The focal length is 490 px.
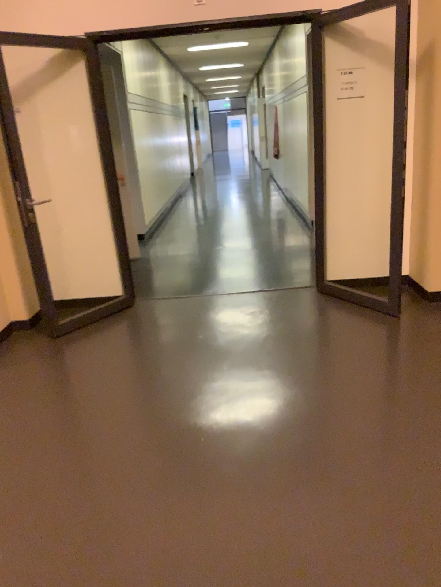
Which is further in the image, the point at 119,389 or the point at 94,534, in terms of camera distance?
the point at 119,389

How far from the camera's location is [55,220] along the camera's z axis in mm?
4230

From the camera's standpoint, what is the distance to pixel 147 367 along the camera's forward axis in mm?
3221

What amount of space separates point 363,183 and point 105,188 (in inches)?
84.3

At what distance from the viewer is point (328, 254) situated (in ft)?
14.0

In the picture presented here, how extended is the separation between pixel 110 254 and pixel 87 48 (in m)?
1.64

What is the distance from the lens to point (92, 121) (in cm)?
392

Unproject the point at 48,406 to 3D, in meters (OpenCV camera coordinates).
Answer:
(-0.99, 0.69, 2.84)

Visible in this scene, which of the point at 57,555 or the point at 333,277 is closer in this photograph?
the point at 57,555

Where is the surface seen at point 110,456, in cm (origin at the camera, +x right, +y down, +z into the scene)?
(-52, 81, 235)

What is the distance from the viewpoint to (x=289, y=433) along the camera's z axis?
240 centimetres

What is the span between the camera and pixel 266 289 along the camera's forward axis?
4.51m

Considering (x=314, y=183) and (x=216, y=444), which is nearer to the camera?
(x=216, y=444)

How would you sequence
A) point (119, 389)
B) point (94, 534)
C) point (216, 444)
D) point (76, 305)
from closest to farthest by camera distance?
point (94, 534) < point (216, 444) < point (119, 389) < point (76, 305)

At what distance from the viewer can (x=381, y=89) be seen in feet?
12.6

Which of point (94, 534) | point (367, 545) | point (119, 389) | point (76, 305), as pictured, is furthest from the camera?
point (76, 305)

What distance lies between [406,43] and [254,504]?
3075mm

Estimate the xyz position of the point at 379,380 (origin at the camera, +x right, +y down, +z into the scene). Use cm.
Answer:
(91, 54, 281)

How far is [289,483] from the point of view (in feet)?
6.79

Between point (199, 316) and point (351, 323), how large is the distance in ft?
3.93

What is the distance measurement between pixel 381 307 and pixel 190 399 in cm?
183

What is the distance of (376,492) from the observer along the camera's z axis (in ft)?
6.51

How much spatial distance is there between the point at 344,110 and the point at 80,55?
2101mm
